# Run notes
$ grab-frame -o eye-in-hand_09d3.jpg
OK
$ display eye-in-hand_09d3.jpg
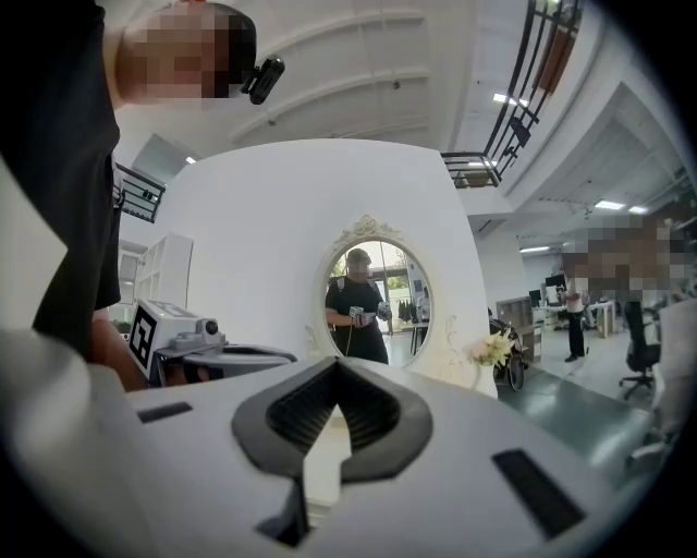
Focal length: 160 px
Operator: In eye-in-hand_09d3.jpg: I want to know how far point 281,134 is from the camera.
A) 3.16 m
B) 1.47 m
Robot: A)
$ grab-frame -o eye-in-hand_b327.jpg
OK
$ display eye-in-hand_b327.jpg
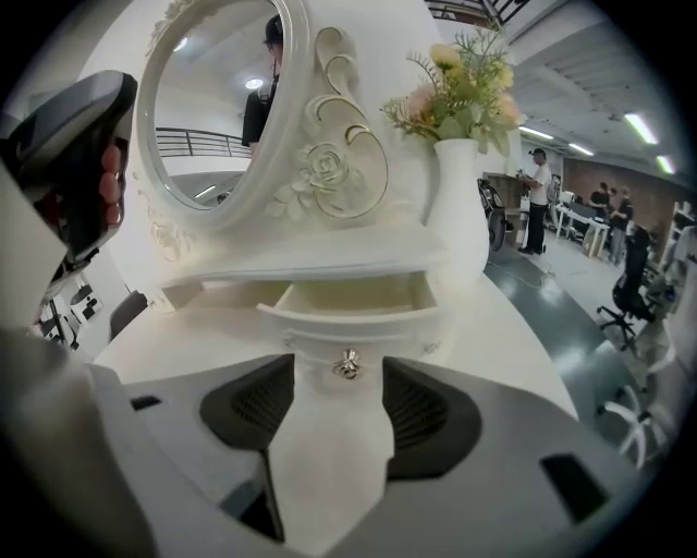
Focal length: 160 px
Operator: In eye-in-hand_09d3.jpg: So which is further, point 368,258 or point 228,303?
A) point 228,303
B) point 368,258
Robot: A)
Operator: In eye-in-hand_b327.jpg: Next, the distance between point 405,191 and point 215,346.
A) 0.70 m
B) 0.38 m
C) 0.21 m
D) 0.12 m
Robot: B)
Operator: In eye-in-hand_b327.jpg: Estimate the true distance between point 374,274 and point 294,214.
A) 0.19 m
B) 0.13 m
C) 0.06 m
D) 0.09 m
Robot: A)
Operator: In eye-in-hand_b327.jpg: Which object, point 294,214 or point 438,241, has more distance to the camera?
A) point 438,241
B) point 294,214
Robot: B)
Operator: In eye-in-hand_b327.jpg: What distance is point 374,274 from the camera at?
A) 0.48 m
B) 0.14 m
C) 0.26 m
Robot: B)
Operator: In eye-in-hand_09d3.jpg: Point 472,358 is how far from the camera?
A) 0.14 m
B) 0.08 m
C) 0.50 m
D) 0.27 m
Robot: C)
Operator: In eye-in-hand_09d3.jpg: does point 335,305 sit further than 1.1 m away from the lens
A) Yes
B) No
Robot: B)
